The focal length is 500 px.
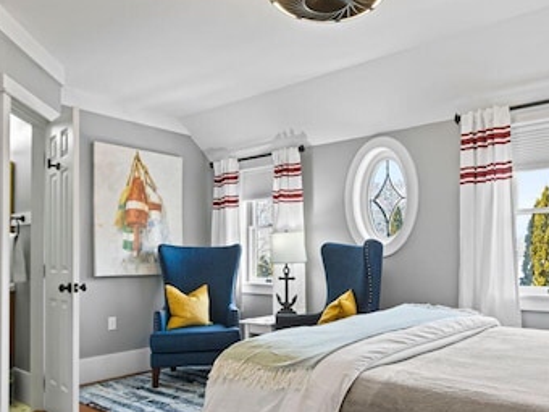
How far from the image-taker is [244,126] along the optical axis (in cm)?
493

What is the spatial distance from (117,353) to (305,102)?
2828 mm

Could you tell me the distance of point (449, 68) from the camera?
11.0 feet

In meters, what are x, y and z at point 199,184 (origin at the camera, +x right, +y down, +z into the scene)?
(-0.78, -0.20, 5.50)

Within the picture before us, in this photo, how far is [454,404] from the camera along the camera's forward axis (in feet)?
4.06

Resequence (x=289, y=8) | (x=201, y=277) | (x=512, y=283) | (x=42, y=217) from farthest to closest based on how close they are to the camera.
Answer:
1. (x=201, y=277)
2. (x=42, y=217)
3. (x=512, y=283)
4. (x=289, y=8)

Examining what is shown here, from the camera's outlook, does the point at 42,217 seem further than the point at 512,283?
Yes

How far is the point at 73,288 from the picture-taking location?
3241mm

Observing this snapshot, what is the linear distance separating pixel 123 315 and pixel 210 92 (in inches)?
85.9

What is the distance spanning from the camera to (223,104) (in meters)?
4.79

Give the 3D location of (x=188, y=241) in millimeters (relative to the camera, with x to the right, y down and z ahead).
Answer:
(-882, 390, 5313)

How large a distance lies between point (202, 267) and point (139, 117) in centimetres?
156

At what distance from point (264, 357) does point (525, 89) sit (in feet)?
8.61

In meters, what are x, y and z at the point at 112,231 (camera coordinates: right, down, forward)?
(-1.45, 0.26, 4.70)

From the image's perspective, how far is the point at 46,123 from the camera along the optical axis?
12.6 ft

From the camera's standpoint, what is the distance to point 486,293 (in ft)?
10.5

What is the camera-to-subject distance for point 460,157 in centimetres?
349

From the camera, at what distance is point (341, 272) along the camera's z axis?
3831 millimetres

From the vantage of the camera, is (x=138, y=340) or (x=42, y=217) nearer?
(x=42, y=217)

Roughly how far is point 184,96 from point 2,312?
238cm

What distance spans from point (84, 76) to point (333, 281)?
2.52 metres

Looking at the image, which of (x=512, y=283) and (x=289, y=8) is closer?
(x=289, y=8)

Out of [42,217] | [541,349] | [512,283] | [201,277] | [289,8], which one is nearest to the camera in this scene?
[541,349]
